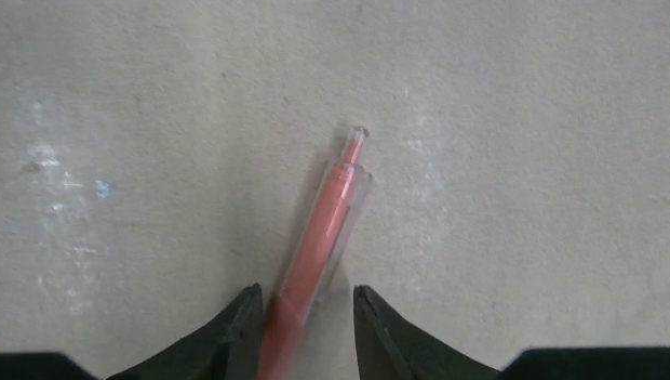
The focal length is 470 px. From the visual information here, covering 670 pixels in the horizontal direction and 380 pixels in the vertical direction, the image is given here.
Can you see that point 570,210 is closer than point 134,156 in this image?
No

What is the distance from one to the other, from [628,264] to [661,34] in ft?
0.28

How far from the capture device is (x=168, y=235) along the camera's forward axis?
142 millimetres

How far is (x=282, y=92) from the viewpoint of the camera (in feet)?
0.46

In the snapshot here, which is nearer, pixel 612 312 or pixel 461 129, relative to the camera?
pixel 461 129

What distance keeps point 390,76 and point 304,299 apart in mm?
77

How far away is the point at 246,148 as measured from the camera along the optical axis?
142mm

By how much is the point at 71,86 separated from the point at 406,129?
0.10m

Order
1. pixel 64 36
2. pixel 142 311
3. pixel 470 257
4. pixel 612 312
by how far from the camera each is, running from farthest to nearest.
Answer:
pixel 612 312, pixel 470 257, pixel 142 311, pixel 64 36

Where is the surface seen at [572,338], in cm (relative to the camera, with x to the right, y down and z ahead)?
(9.3, 5.8, 18.6)

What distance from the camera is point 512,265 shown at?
0.17 m

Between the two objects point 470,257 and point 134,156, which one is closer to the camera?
point 134,156

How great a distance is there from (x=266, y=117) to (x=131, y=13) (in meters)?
0.05

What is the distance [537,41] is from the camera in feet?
0.52

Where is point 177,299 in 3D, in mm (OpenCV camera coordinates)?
(-50, 35, 146)

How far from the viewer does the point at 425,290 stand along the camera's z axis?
0.546 ft

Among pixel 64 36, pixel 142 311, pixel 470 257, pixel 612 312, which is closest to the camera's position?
pixel 64 36

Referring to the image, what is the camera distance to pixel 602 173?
173 millimetres

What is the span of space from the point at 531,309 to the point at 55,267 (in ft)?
0.54

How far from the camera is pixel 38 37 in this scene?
123 millimetres

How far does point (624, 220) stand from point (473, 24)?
0.313 feet

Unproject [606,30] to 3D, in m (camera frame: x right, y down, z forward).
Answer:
(0.092, -0.054, 0.162)

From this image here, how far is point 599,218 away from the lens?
177 mm
